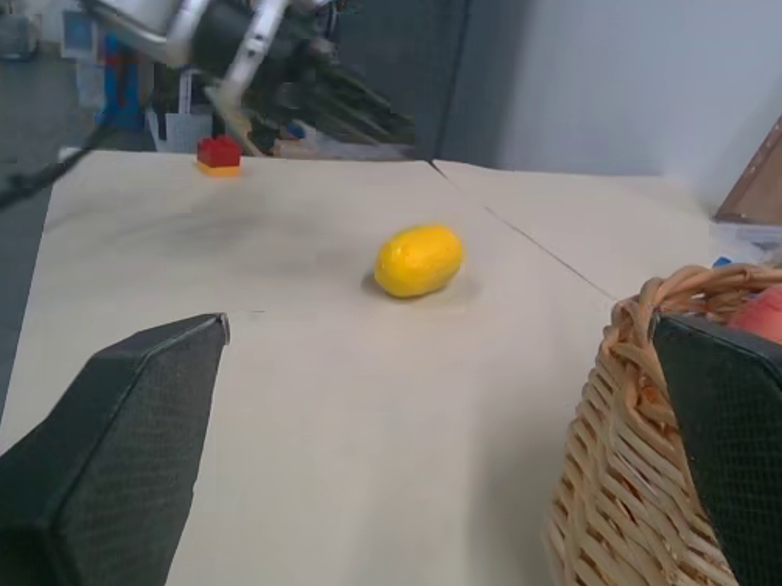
If I push the tan woven wicker basket at (x=649, y=583) from its left side, will it move toward the centre or away from the centre of the photo?
A. toward the centre
B. away from the centre
B. away from the centre
Sweeping your eyes across from the right edge, would the tan woven wicker basket at (x=649, y=583) be seen before or after the midpoint?
A. after
B. before
B. before
